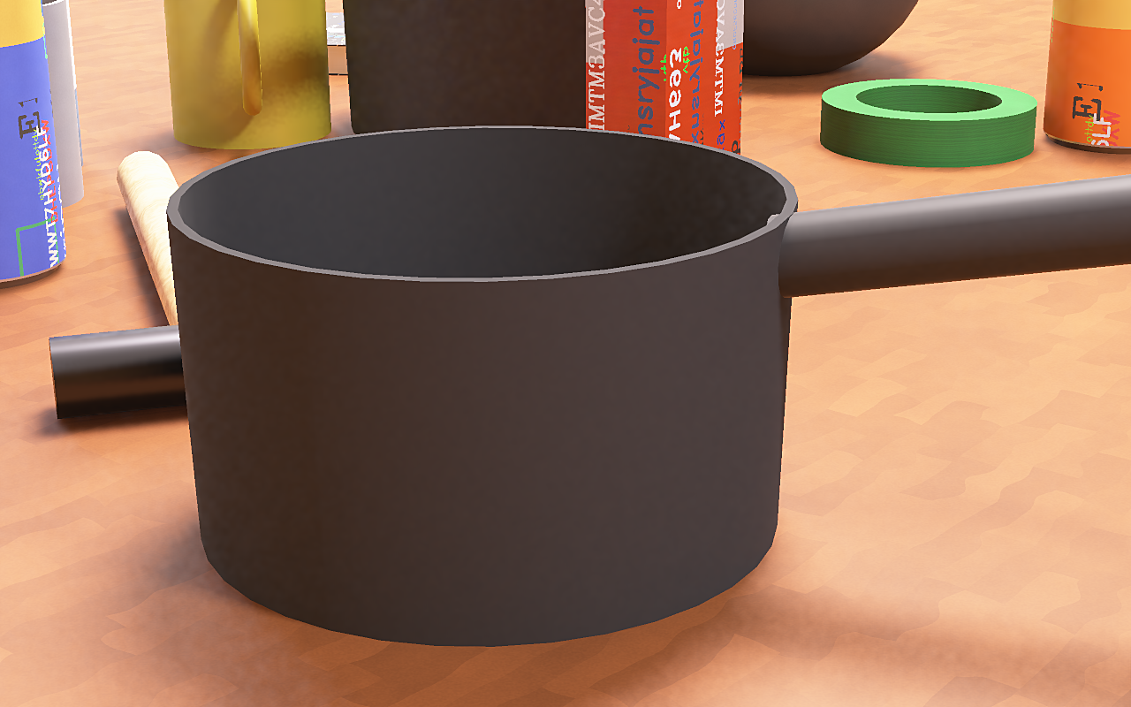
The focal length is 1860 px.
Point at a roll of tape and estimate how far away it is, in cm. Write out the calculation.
Pixel: (928, 132)
Opposite edges: (821, 118), (1035, 127)
Size in the image = sqrt((1035 - 821)**2 + (127 - 118)**2) = 214 px
Actual size ~ 10.9 cm
Distance = focal length * actual size / size in the image = 1860 * 10.9 / 214 = 94.7 cm
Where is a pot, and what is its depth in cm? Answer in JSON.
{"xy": [529, 387], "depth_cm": 43.7}
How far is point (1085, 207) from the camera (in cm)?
45.1
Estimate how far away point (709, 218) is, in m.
0.559
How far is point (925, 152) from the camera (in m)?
0.936
